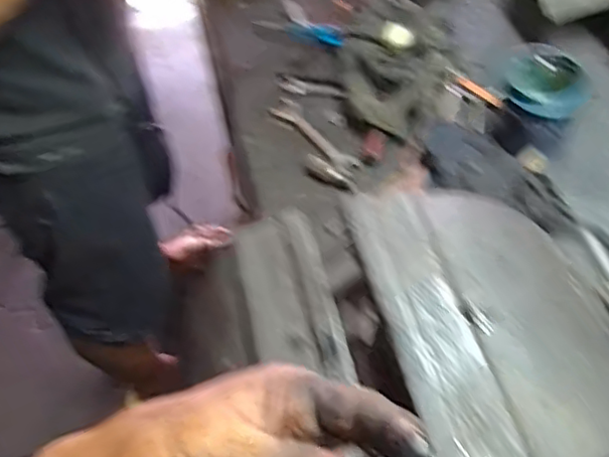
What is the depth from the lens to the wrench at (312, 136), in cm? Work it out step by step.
Edge pixels: (270, 107), (352, 178)
True span across the line of sight ≈ 13.8 cm
Span in the image = √((352 − 270)² + (178 − 107)²) = 108 px
Focal length ≈ 630 px
Distance = focal length × true span / span in the image = 630 × 13.8 / 108 = 80.5 cm
